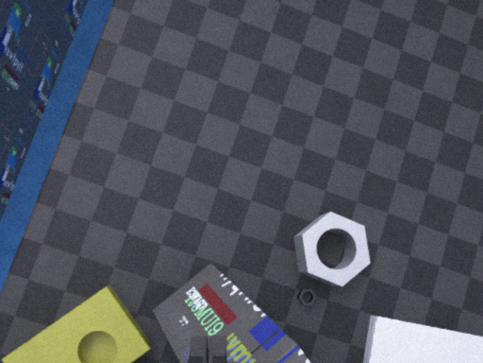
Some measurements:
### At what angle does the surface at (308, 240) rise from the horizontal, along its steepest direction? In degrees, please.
1

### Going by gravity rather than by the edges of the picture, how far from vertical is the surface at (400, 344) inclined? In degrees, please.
90

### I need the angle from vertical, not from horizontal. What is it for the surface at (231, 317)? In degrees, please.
23

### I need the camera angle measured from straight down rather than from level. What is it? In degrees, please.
13

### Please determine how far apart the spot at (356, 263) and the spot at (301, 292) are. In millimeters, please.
37

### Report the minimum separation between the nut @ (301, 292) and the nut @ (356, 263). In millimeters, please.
7

